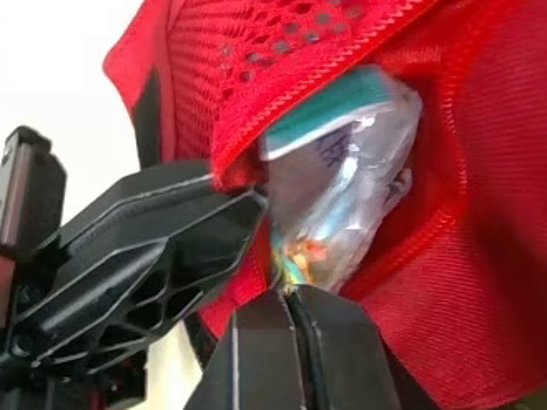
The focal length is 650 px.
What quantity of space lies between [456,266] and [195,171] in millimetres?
54

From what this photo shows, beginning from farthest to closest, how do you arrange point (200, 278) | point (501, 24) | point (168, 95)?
point (168, 95) → point (200, 278) → point (501, 24)

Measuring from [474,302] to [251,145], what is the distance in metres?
0.049

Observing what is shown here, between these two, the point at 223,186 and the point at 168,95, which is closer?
the point at 223,186

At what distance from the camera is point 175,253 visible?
0.437 feet

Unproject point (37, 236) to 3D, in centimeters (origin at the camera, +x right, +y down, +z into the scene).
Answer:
(-6.2, 0.8, 16.8)

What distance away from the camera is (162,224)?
0.132 meters

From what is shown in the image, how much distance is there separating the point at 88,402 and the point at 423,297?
84mm

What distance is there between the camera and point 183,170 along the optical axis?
0.136 m

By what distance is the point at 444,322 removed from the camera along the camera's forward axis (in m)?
0.120

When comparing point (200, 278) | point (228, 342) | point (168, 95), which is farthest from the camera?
point (168, 95)

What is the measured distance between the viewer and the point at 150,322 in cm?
14.6

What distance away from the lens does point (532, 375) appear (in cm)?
11.5

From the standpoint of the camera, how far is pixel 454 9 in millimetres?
102

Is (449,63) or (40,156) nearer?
(449,63)

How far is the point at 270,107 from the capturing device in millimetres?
111

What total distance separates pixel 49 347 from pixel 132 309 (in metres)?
0.021

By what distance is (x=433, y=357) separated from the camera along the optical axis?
12.1 centimetres

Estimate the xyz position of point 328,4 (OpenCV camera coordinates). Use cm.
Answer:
(1.0, -3.6, 12.3)

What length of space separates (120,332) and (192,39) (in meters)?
0.092

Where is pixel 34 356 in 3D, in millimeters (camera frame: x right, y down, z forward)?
(-54, 34, 142)

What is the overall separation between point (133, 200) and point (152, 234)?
1.4cm

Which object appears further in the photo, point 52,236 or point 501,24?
point 52,236
